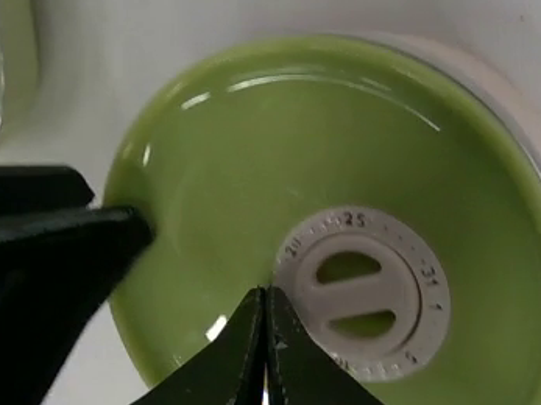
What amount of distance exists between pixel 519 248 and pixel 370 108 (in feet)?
0.14

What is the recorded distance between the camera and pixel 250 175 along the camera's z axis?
14.3 cm

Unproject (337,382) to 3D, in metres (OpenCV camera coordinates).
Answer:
(0.010, 0.026, 0.089)

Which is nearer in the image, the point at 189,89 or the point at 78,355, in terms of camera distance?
the point at 189,89

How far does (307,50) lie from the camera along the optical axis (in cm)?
12.9

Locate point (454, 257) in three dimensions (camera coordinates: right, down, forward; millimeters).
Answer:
(39, 12, 127)

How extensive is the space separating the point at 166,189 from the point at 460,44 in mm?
96

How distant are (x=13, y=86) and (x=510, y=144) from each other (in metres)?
0.18

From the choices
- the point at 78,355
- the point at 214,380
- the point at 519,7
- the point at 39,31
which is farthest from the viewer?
the point at 78,355

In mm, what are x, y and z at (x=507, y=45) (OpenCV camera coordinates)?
(68, -45, 173)

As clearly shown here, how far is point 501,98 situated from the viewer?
16.7 cm

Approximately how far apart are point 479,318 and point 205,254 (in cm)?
6.7

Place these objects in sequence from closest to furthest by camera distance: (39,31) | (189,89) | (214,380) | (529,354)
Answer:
(214,380) < (529,354) < (189,89) < (39,31)

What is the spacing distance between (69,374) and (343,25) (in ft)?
0.67

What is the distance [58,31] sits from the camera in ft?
0.79

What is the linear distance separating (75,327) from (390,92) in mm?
91

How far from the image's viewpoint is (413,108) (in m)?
0.12

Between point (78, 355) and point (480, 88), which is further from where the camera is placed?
point (78, 355)

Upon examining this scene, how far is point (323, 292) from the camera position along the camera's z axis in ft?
0.46

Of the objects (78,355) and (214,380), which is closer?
(214,380)

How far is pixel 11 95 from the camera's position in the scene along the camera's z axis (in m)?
0.22

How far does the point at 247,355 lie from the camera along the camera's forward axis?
9.9 centimetres

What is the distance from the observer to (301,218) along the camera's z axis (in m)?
0.14
